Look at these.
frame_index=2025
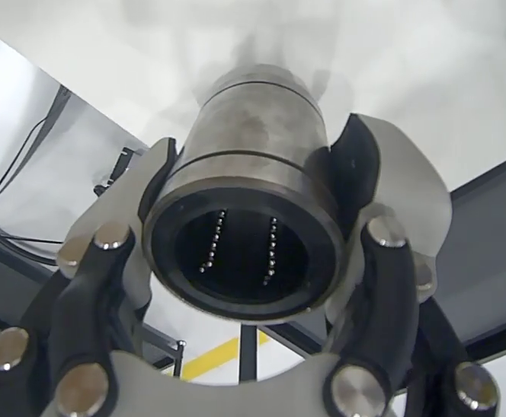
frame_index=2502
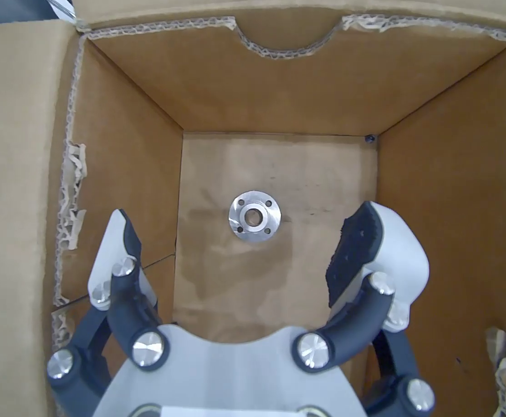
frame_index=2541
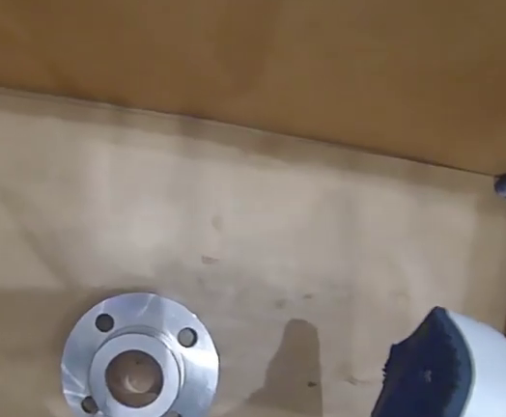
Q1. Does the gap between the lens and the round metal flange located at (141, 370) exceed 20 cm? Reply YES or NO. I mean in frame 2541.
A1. NO

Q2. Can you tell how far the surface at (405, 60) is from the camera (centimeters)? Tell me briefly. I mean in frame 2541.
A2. It's roughly 13.1 cm from the lens.

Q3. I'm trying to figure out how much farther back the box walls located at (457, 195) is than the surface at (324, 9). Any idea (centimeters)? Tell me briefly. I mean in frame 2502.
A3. Depth difference is 4.3 cm.

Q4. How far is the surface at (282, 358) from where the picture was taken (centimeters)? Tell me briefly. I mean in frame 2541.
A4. Estimated at 16.3 cm.

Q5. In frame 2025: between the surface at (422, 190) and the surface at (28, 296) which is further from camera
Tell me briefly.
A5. The surface at (28, 296).

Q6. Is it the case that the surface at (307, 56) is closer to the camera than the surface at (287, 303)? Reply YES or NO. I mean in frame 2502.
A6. YES

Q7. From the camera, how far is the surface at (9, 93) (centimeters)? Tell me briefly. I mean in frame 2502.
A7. About 9.0 cm.

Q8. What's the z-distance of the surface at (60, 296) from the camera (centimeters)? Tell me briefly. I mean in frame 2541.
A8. Roughly 15.7 cm.

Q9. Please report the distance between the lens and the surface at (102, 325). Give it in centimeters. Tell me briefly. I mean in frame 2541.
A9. Estimated at 15.6 cm.

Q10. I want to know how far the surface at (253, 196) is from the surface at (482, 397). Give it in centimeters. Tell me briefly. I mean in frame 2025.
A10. It's about 5.9 cm.

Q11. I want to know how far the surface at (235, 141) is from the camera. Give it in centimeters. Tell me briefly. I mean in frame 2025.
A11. About 9.4 cm from the camera.

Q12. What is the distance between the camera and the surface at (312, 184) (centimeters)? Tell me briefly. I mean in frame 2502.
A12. Close to 24.0 cm.

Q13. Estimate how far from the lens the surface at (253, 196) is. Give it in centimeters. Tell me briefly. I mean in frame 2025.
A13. It's about 8.6 cm away.

